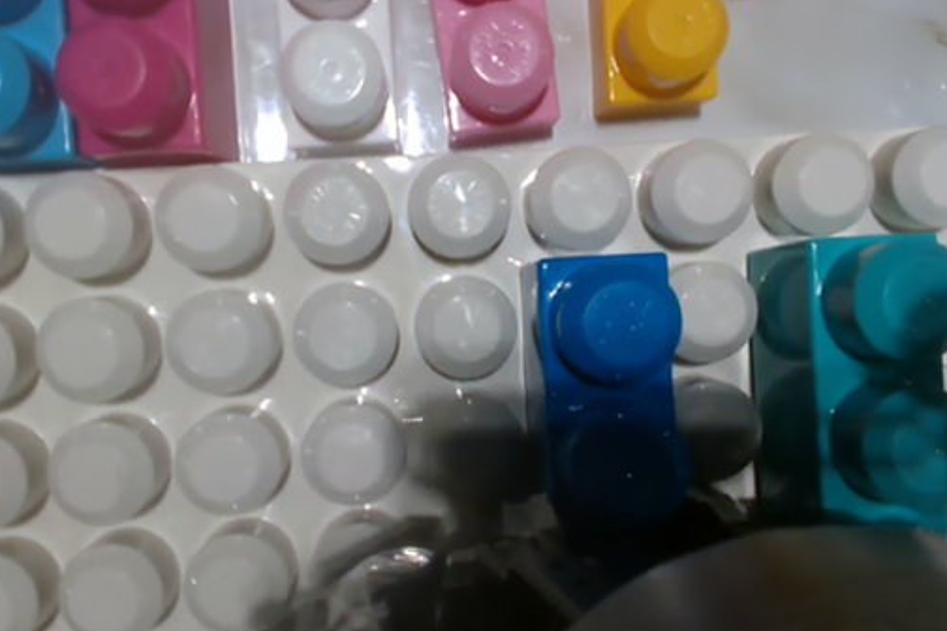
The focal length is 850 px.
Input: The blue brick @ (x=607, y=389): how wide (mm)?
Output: Best guess: 29 mm.
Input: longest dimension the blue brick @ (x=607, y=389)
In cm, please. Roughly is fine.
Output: Somewhere around 6 cm.
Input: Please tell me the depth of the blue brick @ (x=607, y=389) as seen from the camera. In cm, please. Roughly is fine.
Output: Roughly 19 cm from the viewpoint.
